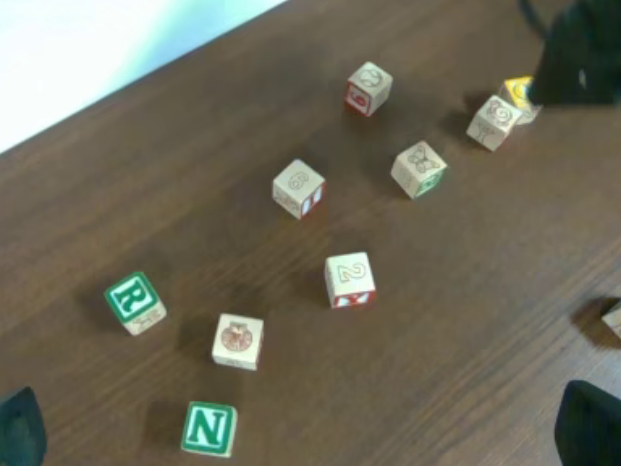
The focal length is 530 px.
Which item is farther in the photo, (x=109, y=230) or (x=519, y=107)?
(x=519, y=107)

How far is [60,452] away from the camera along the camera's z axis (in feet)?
1.155

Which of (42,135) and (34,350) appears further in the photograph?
(42,135)

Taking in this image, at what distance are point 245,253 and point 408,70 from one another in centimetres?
25.0

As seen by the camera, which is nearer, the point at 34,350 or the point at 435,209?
the point at 34,350

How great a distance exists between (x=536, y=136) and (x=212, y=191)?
0.302 metres

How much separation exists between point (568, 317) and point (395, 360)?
14.4cm

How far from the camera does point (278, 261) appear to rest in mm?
421

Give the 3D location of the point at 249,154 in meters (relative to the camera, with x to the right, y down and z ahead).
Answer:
(-0.054, -0.070, 0.465)

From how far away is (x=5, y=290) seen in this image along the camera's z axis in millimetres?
399

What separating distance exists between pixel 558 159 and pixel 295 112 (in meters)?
0.246

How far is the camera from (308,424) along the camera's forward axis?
1.208 feet

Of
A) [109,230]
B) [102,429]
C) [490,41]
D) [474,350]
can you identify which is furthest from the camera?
[490,41]

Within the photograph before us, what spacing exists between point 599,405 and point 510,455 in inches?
12.73

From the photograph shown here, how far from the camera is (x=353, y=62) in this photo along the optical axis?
1.702 feet

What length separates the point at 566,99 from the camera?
0.352m

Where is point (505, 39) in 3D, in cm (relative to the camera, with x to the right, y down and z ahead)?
(20.3, -20.1, 54.4)

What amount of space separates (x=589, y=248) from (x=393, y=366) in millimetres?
199

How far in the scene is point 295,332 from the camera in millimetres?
397

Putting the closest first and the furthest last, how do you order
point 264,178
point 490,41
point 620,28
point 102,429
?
point 620,28 < point 102,429 < point 264,178 < point 490,41

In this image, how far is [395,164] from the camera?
442mm

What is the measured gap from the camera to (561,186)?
467 millimetres

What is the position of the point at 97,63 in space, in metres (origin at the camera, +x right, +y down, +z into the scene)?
(-0.185, -0.147, 0.452)
